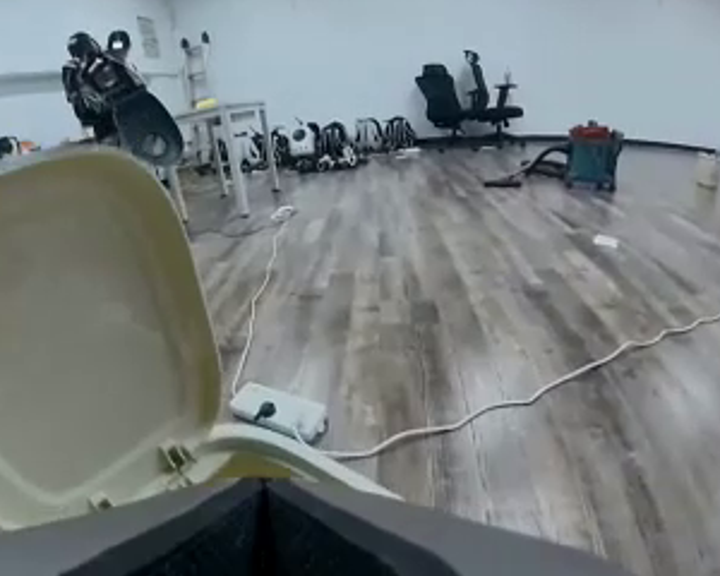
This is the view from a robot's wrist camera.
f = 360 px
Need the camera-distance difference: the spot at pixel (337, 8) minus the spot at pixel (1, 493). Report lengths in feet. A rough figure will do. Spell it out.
thirteen feet
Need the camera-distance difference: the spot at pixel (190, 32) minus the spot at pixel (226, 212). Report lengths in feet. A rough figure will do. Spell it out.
five feet
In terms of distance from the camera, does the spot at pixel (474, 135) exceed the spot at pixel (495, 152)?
yes
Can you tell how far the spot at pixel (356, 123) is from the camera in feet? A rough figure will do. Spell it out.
fifteen feet
